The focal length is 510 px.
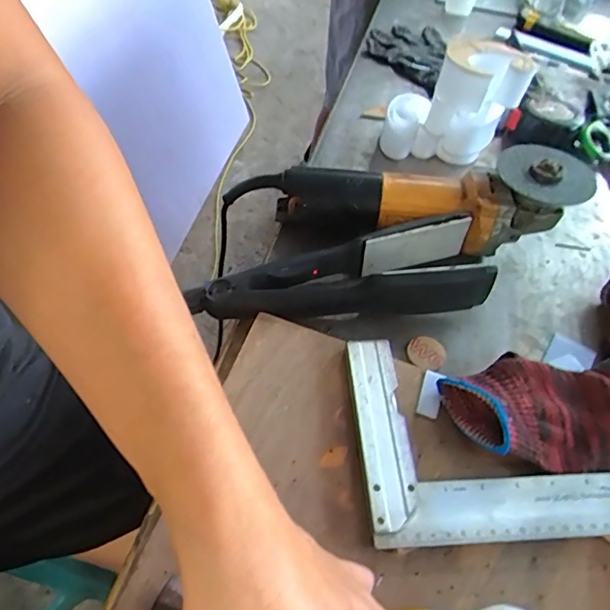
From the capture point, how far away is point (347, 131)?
0.631m

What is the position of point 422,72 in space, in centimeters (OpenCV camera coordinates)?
(16.2, -31.9, 70.7)

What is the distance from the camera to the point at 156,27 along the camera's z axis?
1.352 meters

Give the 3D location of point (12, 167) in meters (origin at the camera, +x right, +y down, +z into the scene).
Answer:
(-0.131, -0.062, 0.231)

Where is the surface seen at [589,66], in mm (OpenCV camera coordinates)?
(447, -375, 809)

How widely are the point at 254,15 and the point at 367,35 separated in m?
1.689

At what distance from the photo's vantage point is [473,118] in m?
0.541

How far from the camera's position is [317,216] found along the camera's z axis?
50.2cm

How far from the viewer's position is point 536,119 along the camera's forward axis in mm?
623

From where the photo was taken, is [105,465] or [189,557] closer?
[189,557]

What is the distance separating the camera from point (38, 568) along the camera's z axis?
724 millimetres

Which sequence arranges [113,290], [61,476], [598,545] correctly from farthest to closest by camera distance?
1. [61,476]
2. [598,545]
3. [113,290]

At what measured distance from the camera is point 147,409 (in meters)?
0.216

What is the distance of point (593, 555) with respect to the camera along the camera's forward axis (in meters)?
0.342

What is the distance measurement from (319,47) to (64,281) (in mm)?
2024

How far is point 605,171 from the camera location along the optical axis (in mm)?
644

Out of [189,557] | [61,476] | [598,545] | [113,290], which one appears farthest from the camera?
[61,476]

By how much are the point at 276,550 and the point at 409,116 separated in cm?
51.9

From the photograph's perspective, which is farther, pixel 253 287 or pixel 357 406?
pixel 253 287

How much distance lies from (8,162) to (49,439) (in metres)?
0.256

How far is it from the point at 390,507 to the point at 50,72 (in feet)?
1.031

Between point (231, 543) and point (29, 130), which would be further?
point (29, 130)

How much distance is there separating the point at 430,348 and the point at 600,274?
22.9 cm
